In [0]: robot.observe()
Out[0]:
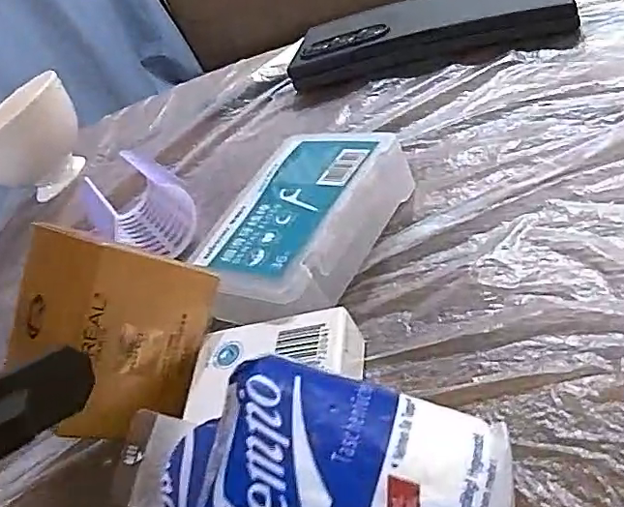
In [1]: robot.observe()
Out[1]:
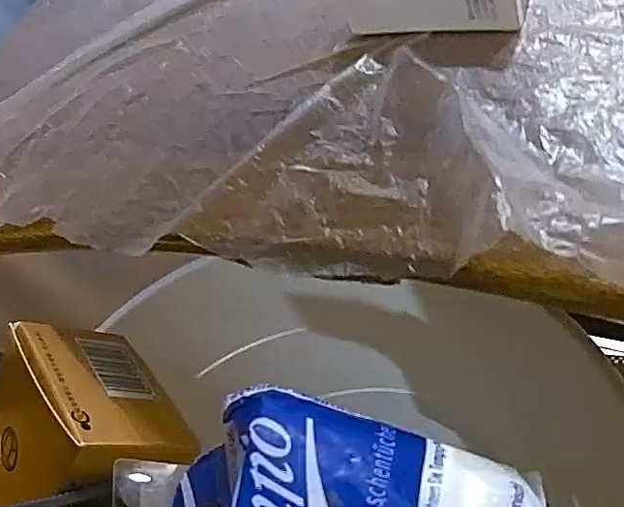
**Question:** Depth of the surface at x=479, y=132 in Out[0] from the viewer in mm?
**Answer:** 241 mm.

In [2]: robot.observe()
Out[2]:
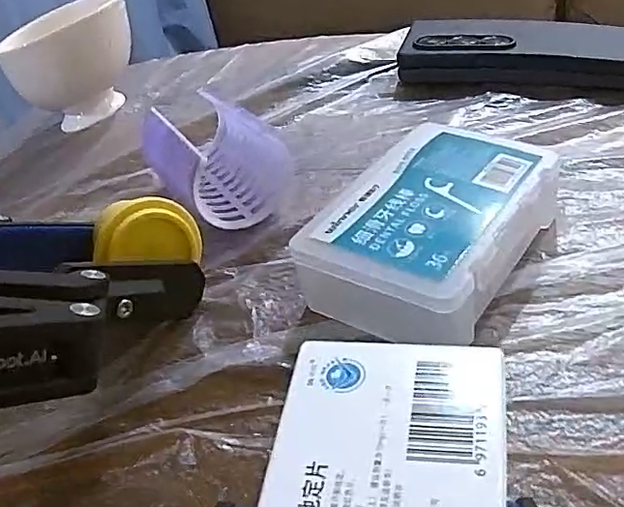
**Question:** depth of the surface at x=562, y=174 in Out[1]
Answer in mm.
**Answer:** 113 mm.

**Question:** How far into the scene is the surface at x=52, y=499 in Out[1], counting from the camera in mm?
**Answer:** 131 mm.

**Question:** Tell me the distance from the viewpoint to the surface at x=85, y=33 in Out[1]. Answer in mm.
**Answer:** 279 mm.

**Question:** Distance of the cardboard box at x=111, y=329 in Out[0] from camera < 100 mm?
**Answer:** No.

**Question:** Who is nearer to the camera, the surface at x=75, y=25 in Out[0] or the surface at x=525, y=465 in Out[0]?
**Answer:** The surface at x=525, y=465 in Out[0].

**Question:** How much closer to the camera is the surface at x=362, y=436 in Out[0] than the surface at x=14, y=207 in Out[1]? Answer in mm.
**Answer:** 80 mm.

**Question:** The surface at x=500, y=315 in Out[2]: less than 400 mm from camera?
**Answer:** Yes.

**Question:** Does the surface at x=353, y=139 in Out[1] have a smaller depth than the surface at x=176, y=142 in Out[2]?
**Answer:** Yes.

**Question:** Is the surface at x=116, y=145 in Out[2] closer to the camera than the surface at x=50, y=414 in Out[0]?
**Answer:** No.

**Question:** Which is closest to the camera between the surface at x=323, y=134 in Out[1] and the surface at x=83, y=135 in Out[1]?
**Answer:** The surface at x=323, y=134 in Out[1].

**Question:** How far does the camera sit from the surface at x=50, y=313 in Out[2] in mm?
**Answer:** 116 mm.

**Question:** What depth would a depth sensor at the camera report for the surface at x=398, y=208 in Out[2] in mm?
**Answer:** 173 mm.

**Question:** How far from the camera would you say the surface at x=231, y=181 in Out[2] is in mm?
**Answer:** 211 mm.

